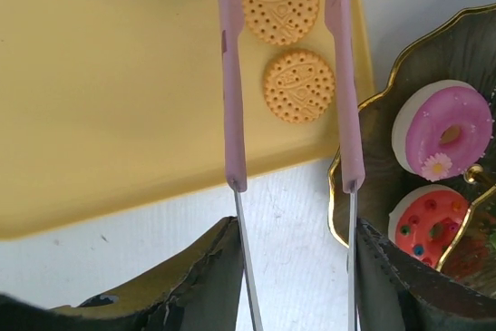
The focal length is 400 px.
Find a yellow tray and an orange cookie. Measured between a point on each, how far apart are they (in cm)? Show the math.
Yellow tray: at (68, 53), depth ≈ 25.1 cm
Orange cookie: at (297, 73), depth ≈ 26.2 cm
Gap in the image plane ≈ 14.8 cm
Depth gap = 26.2 − 25.1 = 1.1 cm
Distance = √(gap in the image plane² + depth gap²) = √(14.8² + 1.1²) = 14.8 cm
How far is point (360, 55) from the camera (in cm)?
26.8
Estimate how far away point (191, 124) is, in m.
0.277
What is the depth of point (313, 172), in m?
0.304
